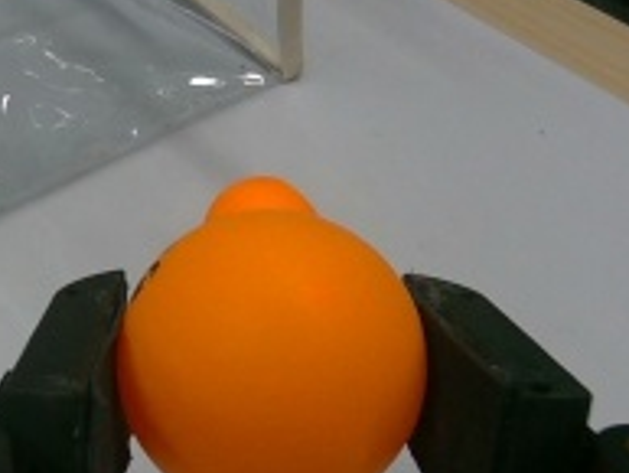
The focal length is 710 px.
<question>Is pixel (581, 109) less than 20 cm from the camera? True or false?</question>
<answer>false</answer>
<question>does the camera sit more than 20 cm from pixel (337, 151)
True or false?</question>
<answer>true</answer>
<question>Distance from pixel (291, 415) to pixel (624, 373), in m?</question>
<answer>about 0.212 m</answer>
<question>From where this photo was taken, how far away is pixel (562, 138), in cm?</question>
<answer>about 33.3 cm</answer>
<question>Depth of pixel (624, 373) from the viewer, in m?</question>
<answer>about 0.253 m</answer>
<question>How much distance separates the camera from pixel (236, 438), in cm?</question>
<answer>about 7.1 cm</answer>
